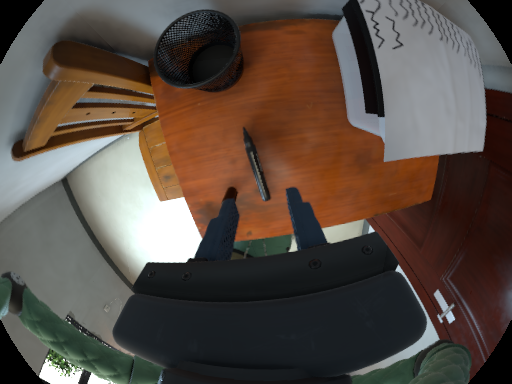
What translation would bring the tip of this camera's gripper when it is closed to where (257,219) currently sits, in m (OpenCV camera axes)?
(-0.002, 0.041, 0.160)

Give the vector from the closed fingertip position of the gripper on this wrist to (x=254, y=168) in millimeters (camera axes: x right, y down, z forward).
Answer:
(-7, -45, 102)

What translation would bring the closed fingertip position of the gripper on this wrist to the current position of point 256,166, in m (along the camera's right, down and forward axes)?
(-0.004, -0.047, 0.100)

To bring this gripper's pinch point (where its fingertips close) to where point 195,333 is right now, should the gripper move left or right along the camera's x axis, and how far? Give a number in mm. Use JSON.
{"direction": "left", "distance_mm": 23}

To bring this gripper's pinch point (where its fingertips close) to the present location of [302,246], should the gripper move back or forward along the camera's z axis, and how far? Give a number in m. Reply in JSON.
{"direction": "back", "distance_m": 0.072}

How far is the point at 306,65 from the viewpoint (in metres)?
0.20

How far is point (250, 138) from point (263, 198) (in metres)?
0.10

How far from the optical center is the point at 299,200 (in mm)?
121

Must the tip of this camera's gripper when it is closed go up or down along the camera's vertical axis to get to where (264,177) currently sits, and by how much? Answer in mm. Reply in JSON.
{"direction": "up", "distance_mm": 32}

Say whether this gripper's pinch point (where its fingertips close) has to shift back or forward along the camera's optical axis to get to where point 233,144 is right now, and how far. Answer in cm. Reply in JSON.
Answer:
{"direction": "forward", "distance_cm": 10.3}

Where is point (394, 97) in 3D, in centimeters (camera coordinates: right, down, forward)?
(12.8, -8.7, 10.5)

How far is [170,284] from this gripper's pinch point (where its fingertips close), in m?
0.11

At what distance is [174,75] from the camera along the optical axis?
156 mm

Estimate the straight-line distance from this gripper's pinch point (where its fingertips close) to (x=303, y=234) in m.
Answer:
0.07

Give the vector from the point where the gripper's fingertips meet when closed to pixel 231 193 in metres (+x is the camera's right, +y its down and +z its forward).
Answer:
(-0.043, -0.007, 0.111)

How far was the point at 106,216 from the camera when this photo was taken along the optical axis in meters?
1.34

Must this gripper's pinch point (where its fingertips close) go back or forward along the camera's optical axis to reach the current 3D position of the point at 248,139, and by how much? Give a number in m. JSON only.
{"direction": "forward", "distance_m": 0.085}

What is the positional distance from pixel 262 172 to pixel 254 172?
1.2 centimetres

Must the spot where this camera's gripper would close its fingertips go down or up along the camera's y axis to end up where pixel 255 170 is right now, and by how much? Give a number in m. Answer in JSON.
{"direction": "up", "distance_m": 0.042}

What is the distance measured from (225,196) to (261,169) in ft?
0.22
